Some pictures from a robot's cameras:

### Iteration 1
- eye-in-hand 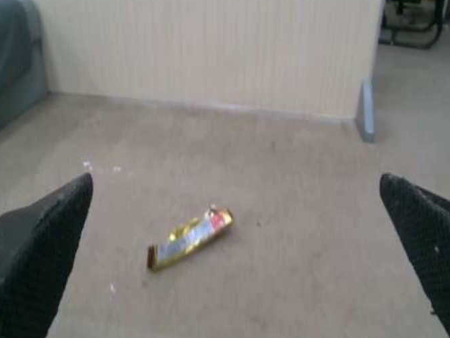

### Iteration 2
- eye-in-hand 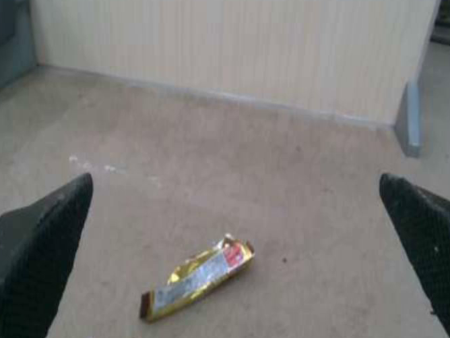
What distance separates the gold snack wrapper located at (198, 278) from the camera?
The camera is 49.2 centimeters from the gold snack wrapper located at (198, 278).

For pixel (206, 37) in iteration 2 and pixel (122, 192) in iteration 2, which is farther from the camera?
Pixel (206, 37) in iteration 2, by depth.

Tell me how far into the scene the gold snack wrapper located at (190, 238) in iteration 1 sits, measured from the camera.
Depth: 67.0 centimeters.

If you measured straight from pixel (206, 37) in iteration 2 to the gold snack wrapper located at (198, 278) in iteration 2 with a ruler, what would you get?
approx 68.7 centimeters

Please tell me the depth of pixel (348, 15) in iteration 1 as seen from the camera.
Approximately 108.2 centimeters.

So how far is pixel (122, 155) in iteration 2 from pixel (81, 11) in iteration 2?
Approximately 51.9 centimeters.

